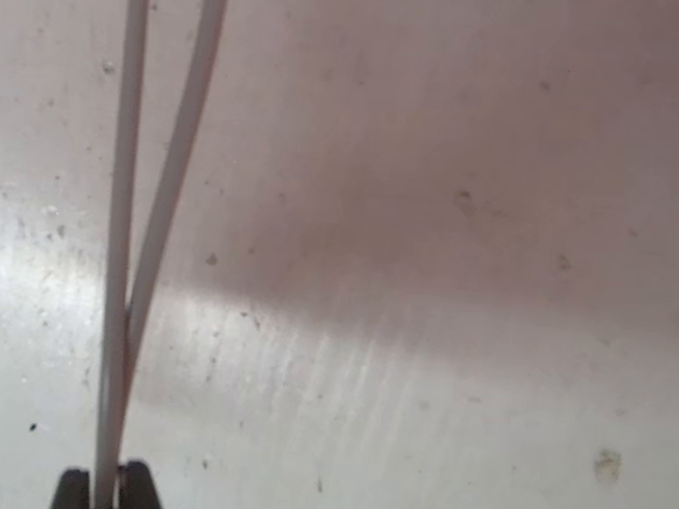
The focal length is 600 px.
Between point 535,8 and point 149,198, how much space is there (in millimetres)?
80

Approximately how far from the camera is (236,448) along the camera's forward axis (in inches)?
5.91

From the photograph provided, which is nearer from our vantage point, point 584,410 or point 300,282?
point 300,282

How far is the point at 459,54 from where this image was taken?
126mm

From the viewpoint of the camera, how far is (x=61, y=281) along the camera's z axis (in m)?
0.13

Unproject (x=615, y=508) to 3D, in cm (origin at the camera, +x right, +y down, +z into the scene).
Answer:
(5.3, 4.9, 16.8)

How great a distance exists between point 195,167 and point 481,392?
76 mm

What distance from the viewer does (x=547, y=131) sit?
0.14 meters

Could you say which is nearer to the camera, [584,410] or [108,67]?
[108,67]

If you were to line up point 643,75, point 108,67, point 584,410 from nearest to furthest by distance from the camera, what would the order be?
point 108,67
point 643,75
point 584,410

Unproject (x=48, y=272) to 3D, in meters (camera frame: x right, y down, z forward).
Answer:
(-0.064, 0.005, 0.126)

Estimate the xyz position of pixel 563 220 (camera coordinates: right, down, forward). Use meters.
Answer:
(0.040, -0.008, 0.142)

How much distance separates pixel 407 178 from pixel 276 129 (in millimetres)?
27

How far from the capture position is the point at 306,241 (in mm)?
134

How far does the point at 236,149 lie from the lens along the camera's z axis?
0.12 meters

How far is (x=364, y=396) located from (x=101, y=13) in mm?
97

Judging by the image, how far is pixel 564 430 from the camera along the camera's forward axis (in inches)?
6.27

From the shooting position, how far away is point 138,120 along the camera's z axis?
0.387 ft

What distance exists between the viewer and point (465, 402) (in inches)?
6.06

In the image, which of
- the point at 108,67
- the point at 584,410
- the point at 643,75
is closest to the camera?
the point at 108,67

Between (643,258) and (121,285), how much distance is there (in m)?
0.10
